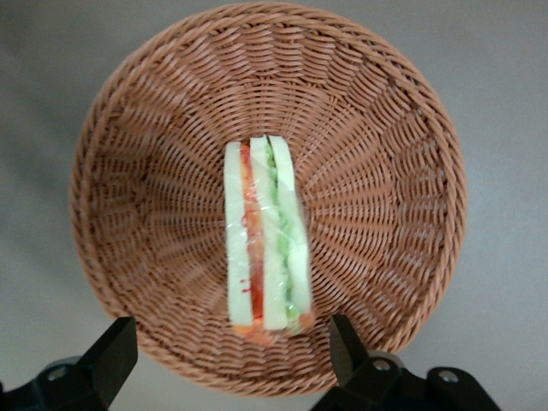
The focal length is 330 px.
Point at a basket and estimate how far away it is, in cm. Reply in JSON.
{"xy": [154, 171], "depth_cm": 28.5}
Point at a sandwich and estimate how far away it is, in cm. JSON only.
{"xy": [264, 244], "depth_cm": 19.8}
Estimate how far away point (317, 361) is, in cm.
27.3
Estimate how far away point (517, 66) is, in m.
0.267
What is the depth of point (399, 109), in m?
0.241
